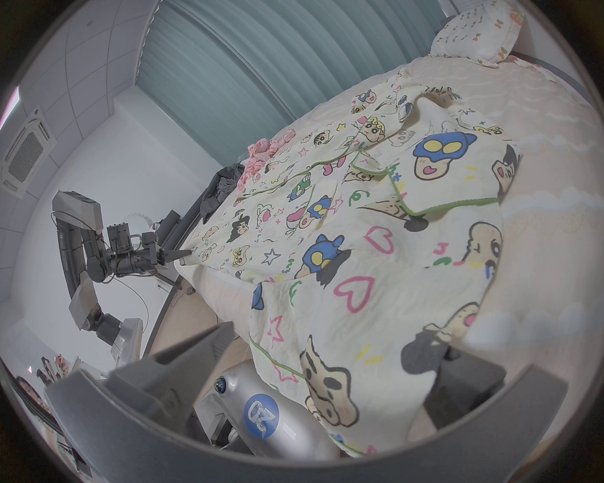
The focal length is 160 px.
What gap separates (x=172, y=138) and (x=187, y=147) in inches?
11.30

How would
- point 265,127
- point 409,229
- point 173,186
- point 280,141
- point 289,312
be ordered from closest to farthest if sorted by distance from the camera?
point 409,229, point 289,312, point 280,141, point 265,127, point 173,186

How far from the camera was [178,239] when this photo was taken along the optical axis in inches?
79.04

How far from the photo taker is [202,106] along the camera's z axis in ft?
4.803

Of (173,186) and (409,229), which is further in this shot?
(173,186)

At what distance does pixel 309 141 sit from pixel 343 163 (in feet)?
0.757

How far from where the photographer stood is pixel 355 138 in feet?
0.649

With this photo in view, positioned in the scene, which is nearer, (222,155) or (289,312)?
(289,312)

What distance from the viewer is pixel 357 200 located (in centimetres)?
14.9

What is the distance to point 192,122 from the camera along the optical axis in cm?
170.8

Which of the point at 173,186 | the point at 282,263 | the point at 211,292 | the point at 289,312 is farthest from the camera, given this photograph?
the point at 173,186

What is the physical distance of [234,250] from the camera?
0.280 m

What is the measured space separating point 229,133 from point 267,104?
719 millimetres

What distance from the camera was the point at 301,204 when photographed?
0.220 m

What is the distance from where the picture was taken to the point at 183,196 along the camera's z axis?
2119 mm

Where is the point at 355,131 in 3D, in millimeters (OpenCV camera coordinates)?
(100, -205, 258)

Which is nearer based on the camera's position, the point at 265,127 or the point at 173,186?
the point at 265,127

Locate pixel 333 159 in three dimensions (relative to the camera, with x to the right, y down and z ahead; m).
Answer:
(0.047, -0.123, 0.224)

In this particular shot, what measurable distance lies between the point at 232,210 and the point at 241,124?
1861 millimetres

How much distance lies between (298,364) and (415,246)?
4.42 inches

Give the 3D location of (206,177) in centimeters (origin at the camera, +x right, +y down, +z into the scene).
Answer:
(-153.0, -104.1, 228.5)

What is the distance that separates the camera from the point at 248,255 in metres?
0.233

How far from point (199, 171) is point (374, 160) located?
9.285 ft
